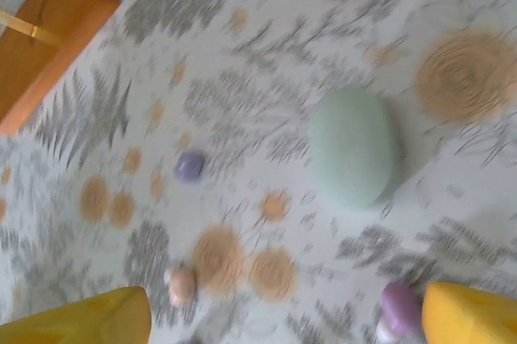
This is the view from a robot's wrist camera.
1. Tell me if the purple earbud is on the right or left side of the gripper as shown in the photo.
right
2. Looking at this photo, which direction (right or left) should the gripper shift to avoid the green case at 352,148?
left
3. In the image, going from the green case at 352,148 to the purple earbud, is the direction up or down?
down
